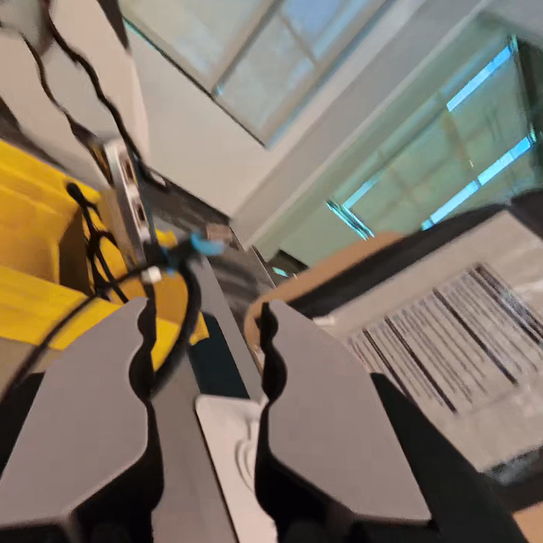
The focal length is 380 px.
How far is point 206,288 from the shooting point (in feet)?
2.607

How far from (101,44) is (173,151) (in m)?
3.189

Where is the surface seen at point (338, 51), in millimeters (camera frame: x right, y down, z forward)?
(484, -1701, 3427)

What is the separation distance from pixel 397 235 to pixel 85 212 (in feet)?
1.226

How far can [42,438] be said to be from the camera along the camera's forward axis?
0.066 m

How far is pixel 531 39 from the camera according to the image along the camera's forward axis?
3080 millimetres

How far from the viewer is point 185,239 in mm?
195

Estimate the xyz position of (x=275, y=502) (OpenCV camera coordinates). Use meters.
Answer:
(0.001, 0.045, 0.069)

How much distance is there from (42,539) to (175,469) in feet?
1.339

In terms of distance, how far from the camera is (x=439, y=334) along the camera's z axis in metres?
0.422

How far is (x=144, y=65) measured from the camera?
270.3 cm

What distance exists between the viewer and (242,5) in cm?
284.3

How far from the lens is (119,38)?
0.711ft

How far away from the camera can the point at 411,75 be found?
328.6 cm

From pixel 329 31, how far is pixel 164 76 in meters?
1.338

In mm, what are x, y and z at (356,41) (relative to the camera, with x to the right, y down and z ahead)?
(615, -1751, 3407)
